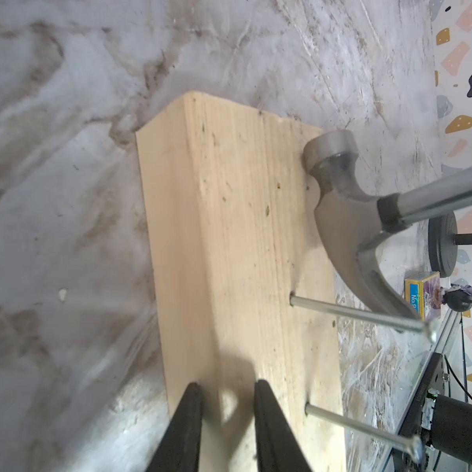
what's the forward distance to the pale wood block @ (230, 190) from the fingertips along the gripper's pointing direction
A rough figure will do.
Approximately 3 cm.
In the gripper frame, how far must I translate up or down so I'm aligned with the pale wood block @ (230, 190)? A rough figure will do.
Up 6 cm.
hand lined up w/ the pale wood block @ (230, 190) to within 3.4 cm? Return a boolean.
False
